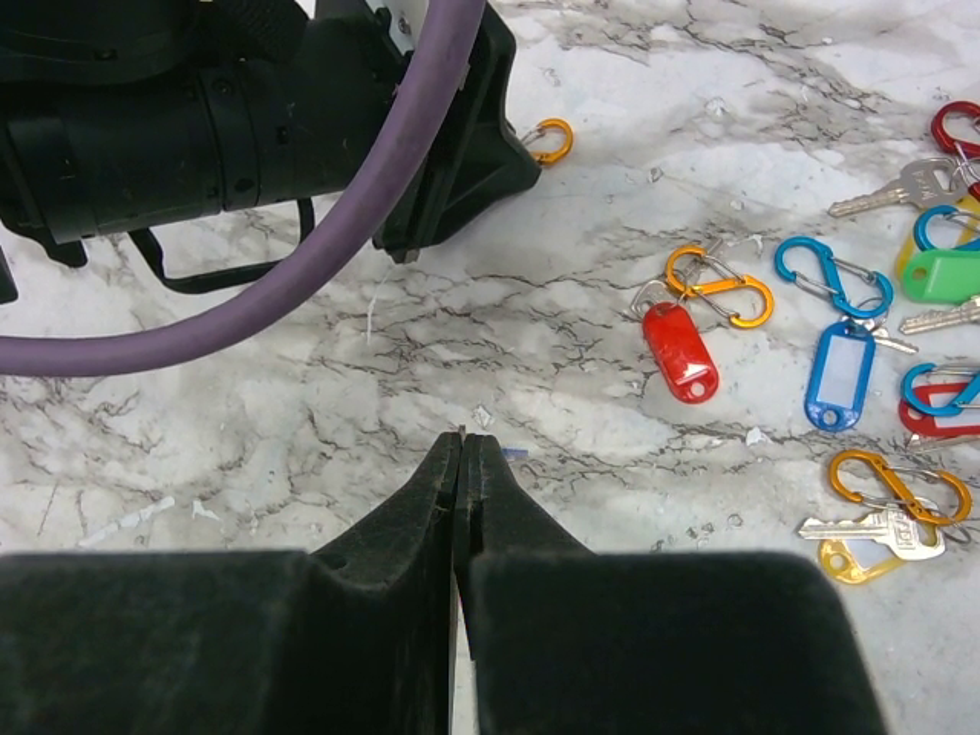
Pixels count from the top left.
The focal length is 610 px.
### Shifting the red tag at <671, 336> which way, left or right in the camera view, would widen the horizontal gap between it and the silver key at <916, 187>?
left

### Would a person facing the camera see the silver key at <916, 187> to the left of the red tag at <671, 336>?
yes

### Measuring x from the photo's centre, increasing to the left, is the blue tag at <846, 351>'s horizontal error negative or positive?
negative

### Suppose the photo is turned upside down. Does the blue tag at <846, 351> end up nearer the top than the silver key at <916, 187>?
yes

